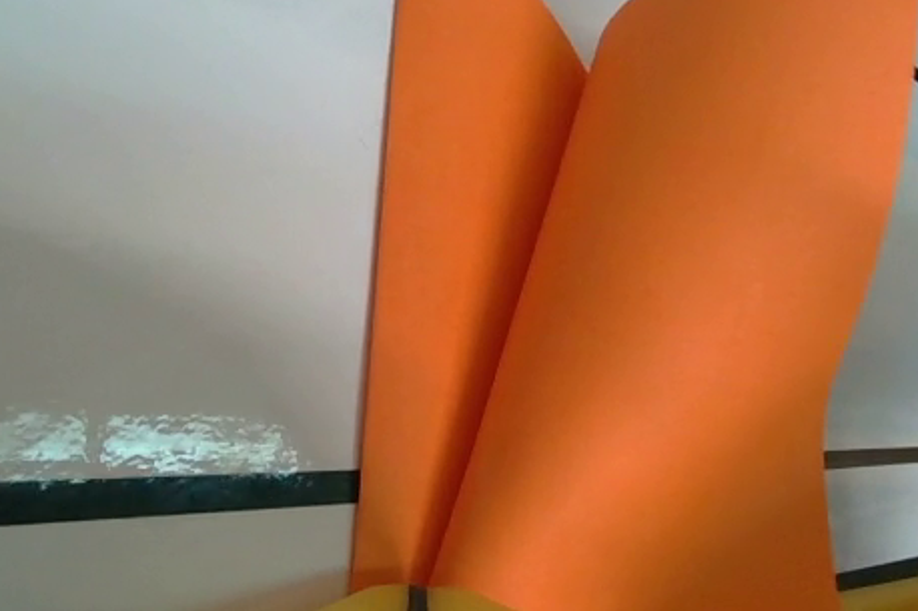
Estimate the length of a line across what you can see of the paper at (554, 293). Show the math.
True span ≈ 6.0 cm
Endpoints: (377, 277), (854, 320)
Span in pixels = √((854 − 377)² + (320 − 277)²) = 479 px
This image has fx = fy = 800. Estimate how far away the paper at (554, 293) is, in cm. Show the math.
Depth = focal length × true span ÷ span in pixels = 800 × 6.0 ÷ 479 = 10.0 cm
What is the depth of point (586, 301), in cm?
9.9
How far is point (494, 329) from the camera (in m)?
0.107
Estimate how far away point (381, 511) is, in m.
0.096
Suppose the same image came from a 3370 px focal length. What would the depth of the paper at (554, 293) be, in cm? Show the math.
Depth = focal length × true span ÷ span in pixels = 3370 × 6.0 ÷ 479 = 42.2 cm
